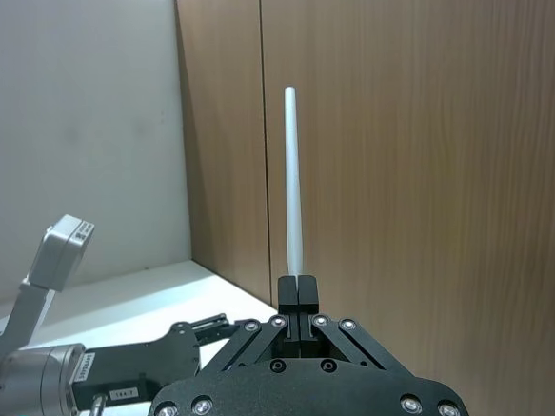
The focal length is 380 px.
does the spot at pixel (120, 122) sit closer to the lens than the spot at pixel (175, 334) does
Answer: nope
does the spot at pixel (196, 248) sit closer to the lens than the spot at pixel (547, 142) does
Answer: nope
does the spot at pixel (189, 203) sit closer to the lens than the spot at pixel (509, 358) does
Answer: nope
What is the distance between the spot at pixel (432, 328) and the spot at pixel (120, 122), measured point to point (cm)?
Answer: about 76.6 centimetres
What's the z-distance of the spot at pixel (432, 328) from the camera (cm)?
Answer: about 44.1 centimetres
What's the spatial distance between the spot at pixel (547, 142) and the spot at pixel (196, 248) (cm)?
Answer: about 83.8 centimetres
